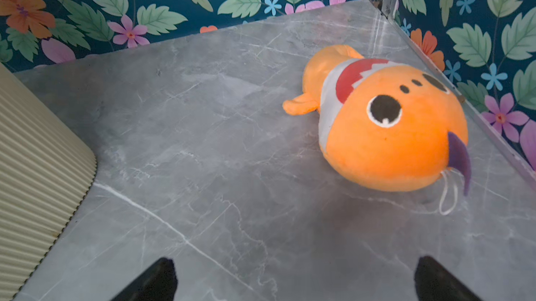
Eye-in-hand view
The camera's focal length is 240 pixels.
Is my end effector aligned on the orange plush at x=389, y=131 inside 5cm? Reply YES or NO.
NO
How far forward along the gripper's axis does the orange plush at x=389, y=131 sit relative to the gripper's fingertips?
about 9.1cm
